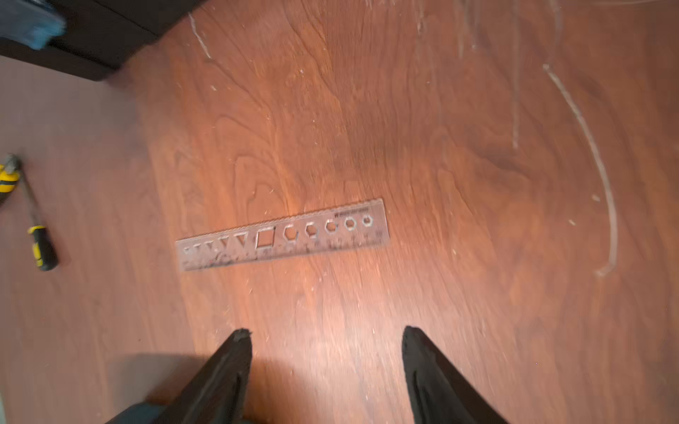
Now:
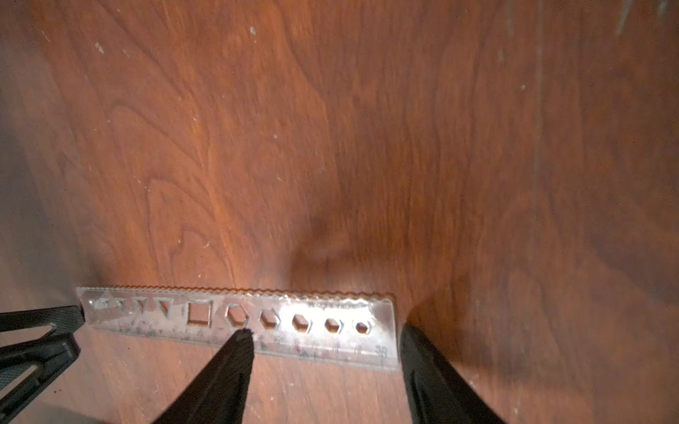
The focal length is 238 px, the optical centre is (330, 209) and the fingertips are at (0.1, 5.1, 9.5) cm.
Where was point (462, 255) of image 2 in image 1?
[413, 166]
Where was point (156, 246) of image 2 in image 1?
[238, 199]
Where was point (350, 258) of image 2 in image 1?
[357, 180]
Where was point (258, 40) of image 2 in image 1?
[304, 75]
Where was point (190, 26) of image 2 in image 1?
[268, 72]
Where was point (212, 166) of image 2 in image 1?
[277, 143]
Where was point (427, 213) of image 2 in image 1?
[394, 147]
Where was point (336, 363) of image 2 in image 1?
[353, 248]
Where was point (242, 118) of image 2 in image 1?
[295, 114]
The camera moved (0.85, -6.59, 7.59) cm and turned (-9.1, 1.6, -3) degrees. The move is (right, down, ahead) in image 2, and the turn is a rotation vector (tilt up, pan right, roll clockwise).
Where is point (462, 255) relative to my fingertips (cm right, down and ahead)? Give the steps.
In image 1: (413, 166)
Lens distortion: small
Without the rotation = (413, 166) rotated by (9.1, -1.6, 3) degrees = (412, 131)
Disparity in y = 131 - 255 = -124 px
Pixels from centre = 131 - 209 = -78 px
Depth = (focal length * move down - pixels from centre * move ahead) / disparity = (238 * (-6.59) - (-78) * 7.59) / (-124) = (-1568.42 - (-592.02)) / (-124) = -976.4 / (-124) = 7.9 cm
Right of the camera = (x - centre x) * depth / focal length = (462 - 330) * 7.9 / 238 = 4.4 cm
Down from the camera = (y - centre y) * depth / focal length = (255 - 209) * 7.9 / 238 = 1.5 cm
From the fingertips = (right, down, depth) - fingertips = (4.4, 1.5, 7.9) - (0.1, 5.1, 9.5) = (4.3, -3.6, -1.6) cm
If I closed now, would that point be between the fingertips? no
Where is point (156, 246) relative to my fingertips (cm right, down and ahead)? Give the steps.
In image 1: (238, 199)
Lens distortion: small
Without the rotation = (238, 199) rotated by (9.1, -1.6, 3) degrees = (230, 155)
Disparity in y = 155 - 246 = -91 px
Pixels from centre = 155 - 209 = -54 px
Depth = (focal length * move down - pixels from centre * move ahead) / disparity = (238 * (-6.59) - (-54) * 7.59) / (-91) = (-1568.42 - (-409.86)) / (-91) = -1158.56 / (-91) = 12.7 cm
Right of the camera = (x - centre x) * depth / focal length = (156 - 330) * 12.7 / 238 = -9.3 cm
Down from the camera = (y - centre y) * depth / focal length = (246 - 209) * 12.7 / 238 = 2.0 cm
From the fingertips = (right, down, depth) - fingertips = (-9.3, 2.0, 12.7) - (0.1, 5.1, 9.5) = (-9.4, -3.1, 3.2) cm
If I closed now, would that point be between the fingertips? no
